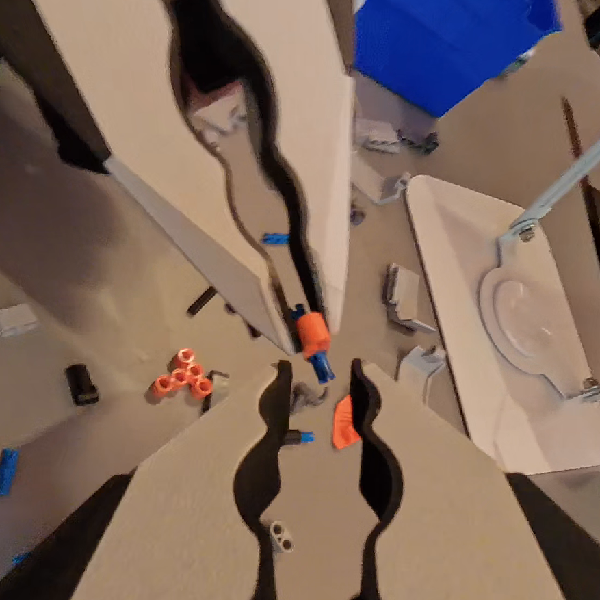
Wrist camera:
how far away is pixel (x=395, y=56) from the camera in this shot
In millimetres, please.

about 437 mm

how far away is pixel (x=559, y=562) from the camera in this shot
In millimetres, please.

about 70 mm

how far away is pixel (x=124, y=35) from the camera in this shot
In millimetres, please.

about 141 mm

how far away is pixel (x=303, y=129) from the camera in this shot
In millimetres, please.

about 149 mm

